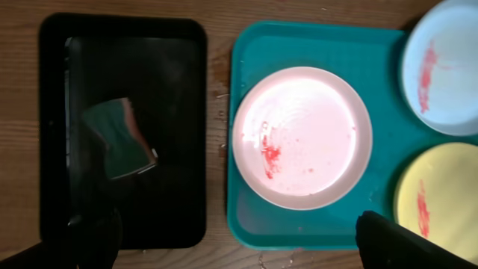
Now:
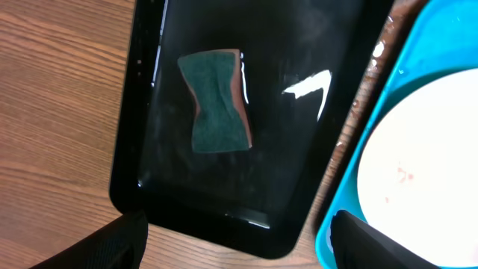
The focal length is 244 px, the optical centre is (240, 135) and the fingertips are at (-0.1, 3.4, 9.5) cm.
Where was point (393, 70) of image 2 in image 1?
[231, 85]
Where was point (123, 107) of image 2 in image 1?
[42, 164]
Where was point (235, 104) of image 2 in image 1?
[132, 134]
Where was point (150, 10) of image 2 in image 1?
[51, 83]
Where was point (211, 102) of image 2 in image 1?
[112, 138]
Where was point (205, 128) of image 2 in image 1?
[113, 157]
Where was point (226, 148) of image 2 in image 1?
[134, 168]
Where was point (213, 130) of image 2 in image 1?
[119, 157]
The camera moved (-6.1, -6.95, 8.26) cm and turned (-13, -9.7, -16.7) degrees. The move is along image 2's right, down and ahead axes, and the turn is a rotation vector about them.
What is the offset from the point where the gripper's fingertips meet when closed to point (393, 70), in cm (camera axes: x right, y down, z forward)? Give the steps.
Match in image 1: (231, 85)
Lens distortion: small
With the camera's turn undone = (231, 85) rotated by (13, 9.7, 16.7) degrees = (298, 29)
Parallax in x = 298 - 393 = -95 px
Pixels from centre = 298 - 240 = 58 px
Depth = (focal length * move right - pixels from centre * move ahead) / parallax = (244 * (-6.1) - 58 * 8.26) / (-95) = (-1488.4 - 479.08) / (-95) = -1967.48 / (-95) = 20.7 cm
Right of the camera: about 13.2 cm
Down from the camera: about -5.6 cm
From the fingertips = (right, down, depth) - fingertips = (13.2, -5.6, 20.7) - (-0.1, 3.4, 9.5) = (13.3, -9.0, 11.2) cm
Is that point where the fingertips would close? no
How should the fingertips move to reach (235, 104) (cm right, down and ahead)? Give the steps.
Match in image 1: (132, 134)
Lens distortion: small
With the camera's turn undone = (132, 134) rotated by (13, 9.7, 16.7) degrees = (187, 55)
Parallax in y = 55 - 104 = -49 px
Pixels from centre = 55 - 135 = -80 px
Depth = (focal length * move down - pixels from centre * move ahead) / parallax = (244 * (-6.95) - (-80) * 8.26) / (-49) = (-1695.8 - (-660.8)) / (-49) = -1035 / (-49) = 21.1 cm
Right of the camera = (x - centre x) * depth / focal length = (235 - 240) * 21.1 / 244 = -0.4 cm
Down from the camera = (y - centre y) * depth / focal length = (104 - 135) * 21.1 / 244 = -2.7 cm
From the fingertips = (right, down, depth) - fingertips = (-0.4, -2.7, 21.1) - (-0.1, 3.4, 9.5) = (-0.3, -6.1, 11.6) cm
Is that point where the fingertips would close? no
